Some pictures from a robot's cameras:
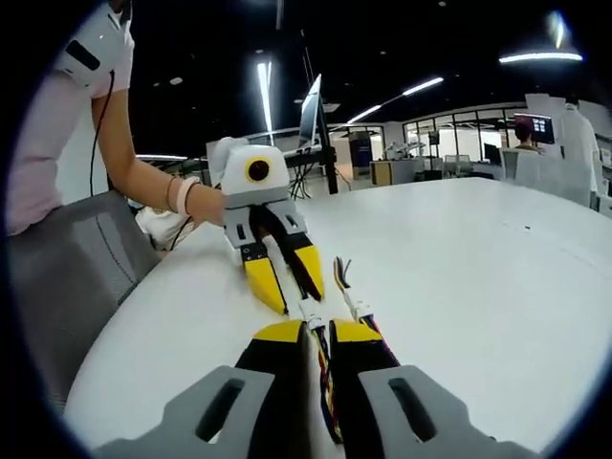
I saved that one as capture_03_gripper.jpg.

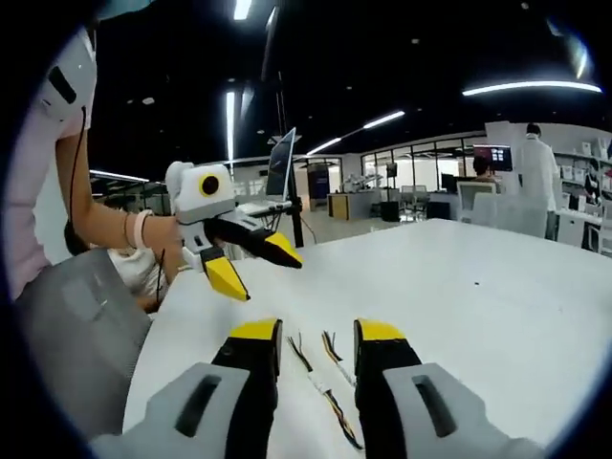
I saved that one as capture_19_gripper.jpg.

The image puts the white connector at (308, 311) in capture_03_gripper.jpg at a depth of six inches.
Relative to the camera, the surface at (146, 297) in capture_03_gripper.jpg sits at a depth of seven inches.
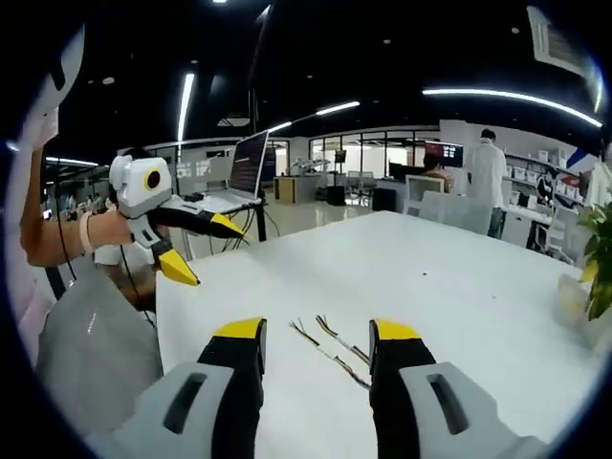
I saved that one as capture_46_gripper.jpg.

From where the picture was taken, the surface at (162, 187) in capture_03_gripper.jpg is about eleven inches away.
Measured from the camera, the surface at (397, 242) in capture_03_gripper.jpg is nine inches away.
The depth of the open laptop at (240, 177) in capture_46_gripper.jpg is thirty inches.
